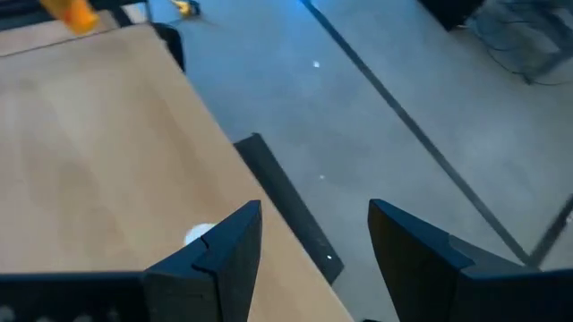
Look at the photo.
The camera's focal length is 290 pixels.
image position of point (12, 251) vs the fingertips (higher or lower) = Lower
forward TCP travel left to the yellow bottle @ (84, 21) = 18 cm
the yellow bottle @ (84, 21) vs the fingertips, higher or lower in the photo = Higher
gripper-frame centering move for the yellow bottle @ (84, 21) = Left 19 cm; up 8 cm
